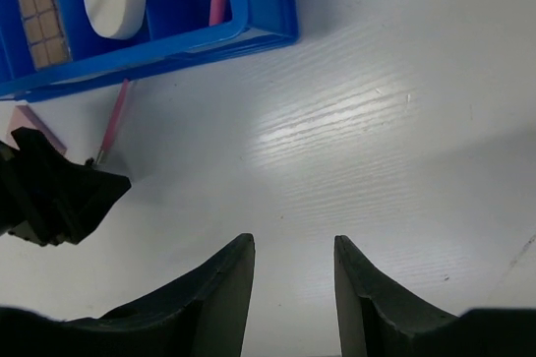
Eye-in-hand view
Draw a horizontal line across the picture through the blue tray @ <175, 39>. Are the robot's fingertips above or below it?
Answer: In the picture, the robot's fingertips are below the blue tray @ <175, 39>.
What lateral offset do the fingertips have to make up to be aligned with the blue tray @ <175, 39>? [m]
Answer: Best guess: 0.075 m to the left.
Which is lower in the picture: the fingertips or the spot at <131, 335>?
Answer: In the picture, the spot at <131, 335> appears lower than the fingertips.
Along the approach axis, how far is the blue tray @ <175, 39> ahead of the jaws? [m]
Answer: 0.138 m.
